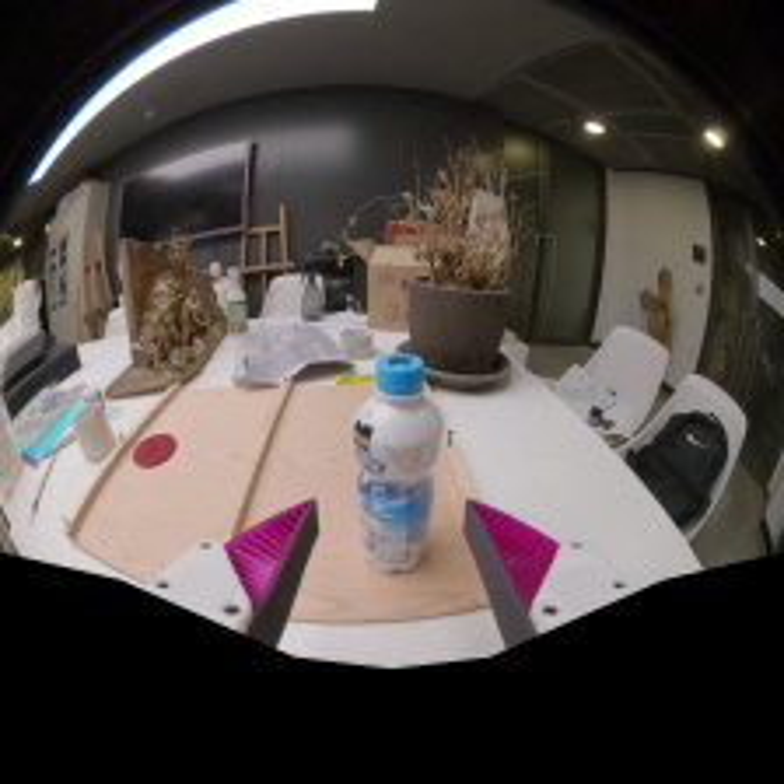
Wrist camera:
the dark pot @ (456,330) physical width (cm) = 19
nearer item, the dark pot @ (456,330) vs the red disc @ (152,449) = red disc
